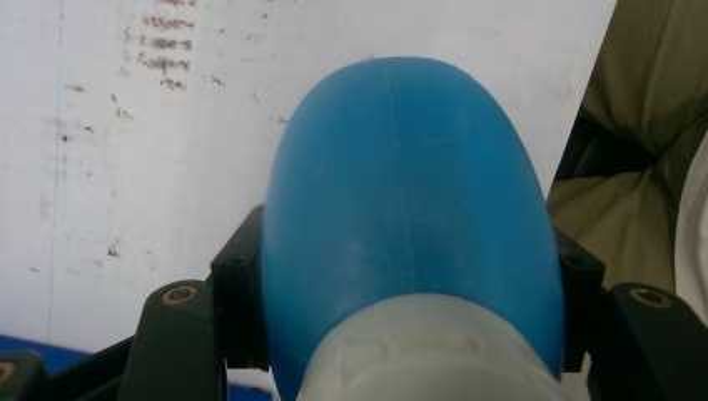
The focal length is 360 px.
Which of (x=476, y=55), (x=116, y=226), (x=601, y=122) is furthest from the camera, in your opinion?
(x=601, y=122)

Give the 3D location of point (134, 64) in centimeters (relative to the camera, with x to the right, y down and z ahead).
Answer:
(-12.8, -8.0, 20.9)

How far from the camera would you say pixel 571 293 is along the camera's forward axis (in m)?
0.077

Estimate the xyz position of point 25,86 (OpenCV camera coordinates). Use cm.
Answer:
(-19.6, -6.9, 21.5)

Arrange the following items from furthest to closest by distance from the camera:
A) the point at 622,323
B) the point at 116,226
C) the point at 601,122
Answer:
the point at 601,122 > the point at 116,226 > the point at 622,323

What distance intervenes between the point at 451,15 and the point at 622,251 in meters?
0.248

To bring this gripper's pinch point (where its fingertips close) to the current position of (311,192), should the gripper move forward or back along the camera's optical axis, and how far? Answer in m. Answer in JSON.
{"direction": "back", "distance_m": 0.038}

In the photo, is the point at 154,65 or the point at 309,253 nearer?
the point at 309,253

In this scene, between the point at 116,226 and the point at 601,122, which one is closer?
the point at 116,226

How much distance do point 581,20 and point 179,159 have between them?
24.2 cm

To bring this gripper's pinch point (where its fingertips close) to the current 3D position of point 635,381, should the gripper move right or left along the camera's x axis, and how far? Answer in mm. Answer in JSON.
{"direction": "right", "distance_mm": 34}

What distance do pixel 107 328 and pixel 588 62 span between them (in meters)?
0.345

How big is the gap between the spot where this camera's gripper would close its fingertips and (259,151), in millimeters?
128

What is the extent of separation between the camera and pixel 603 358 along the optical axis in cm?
7.0

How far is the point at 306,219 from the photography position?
7.4cm

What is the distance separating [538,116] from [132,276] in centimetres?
27.2

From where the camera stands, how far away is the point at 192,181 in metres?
0.222

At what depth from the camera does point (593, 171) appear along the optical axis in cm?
39.1

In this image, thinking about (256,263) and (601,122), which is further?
(601,122)

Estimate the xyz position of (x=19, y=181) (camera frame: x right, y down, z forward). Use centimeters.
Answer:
(-21.3, -1.3, 22.8)

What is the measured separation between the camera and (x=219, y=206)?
225 mm

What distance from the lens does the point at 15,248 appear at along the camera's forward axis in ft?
0.782

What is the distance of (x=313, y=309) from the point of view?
0.220ft

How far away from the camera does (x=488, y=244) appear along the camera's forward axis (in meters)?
0.069

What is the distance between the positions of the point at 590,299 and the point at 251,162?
0.186 m

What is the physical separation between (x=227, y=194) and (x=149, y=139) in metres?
0.057

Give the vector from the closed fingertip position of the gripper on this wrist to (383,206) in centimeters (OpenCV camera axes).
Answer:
(-0.4, -0.6, -4.2)
